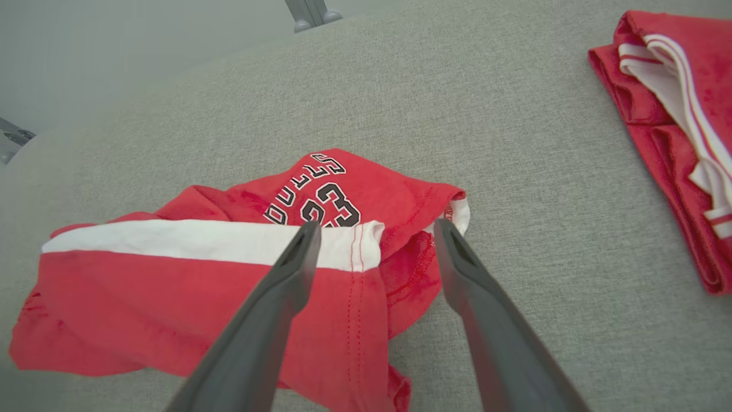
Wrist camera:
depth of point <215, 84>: 33 cm
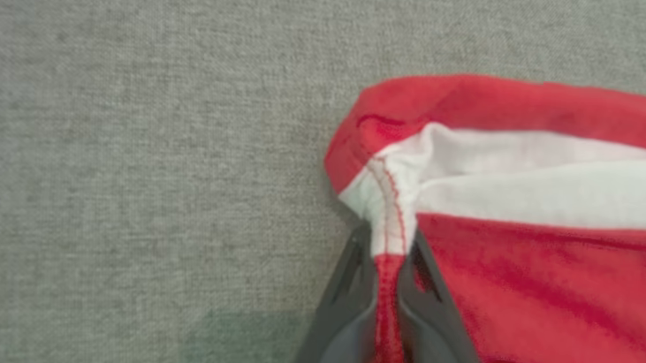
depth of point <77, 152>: 10 cm
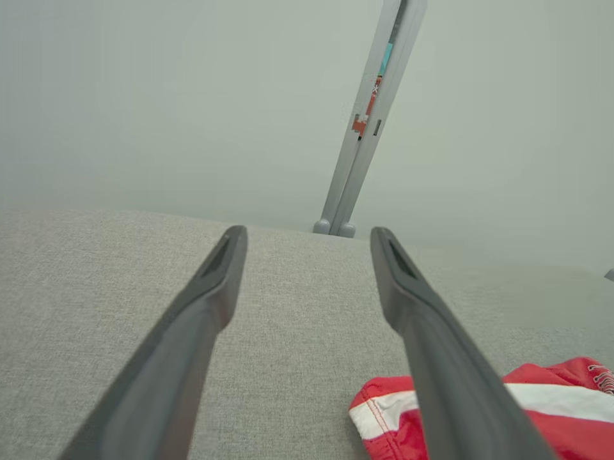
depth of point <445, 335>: 7 cm
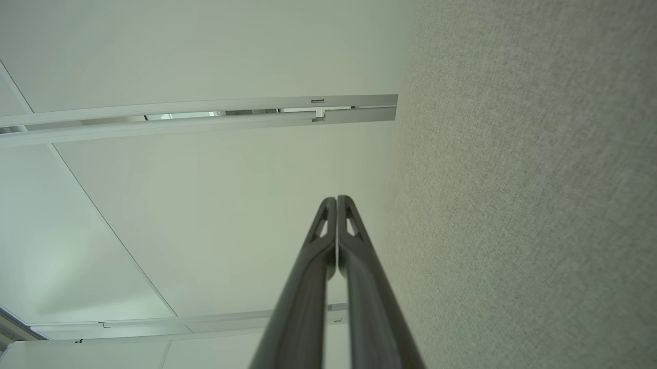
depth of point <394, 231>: 41 cm
